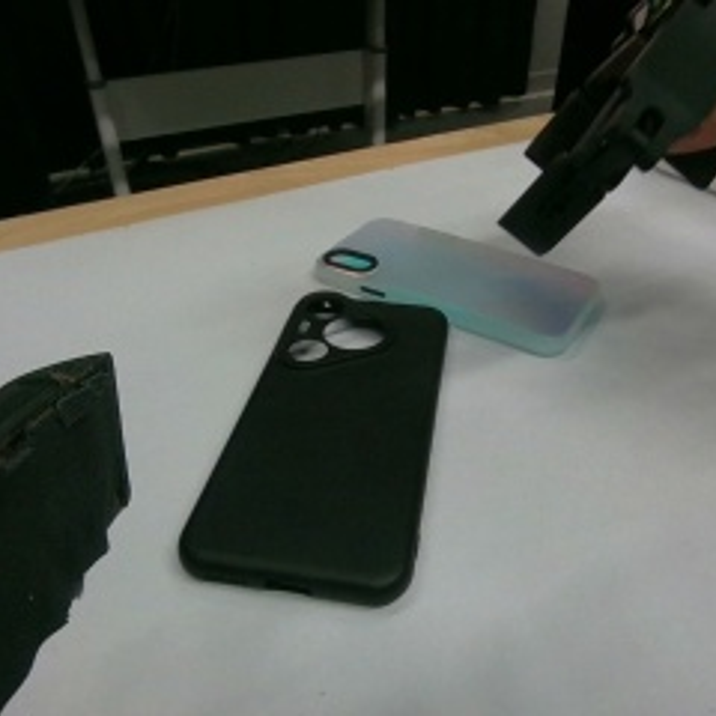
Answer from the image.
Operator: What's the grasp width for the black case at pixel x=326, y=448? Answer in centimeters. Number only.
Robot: 7.5
